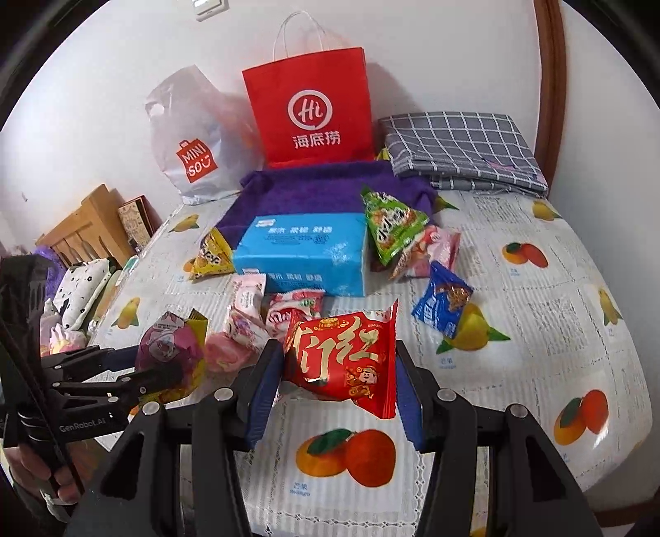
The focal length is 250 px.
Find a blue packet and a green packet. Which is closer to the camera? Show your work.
Blue packet: at (441, 306), depth ≈ 23.2 cm
Green packet: at (392, 222), depth ≈ 26.4 cm
Depths: 23.2 < 26.4
Closer: blue packet
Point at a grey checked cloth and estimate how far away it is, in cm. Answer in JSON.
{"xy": [461, 150], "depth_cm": 41.6}
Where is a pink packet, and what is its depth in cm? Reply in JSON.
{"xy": [434, 243], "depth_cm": 25.5}
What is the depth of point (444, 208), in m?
0.376
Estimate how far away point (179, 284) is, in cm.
34.5
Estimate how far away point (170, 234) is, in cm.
45.5
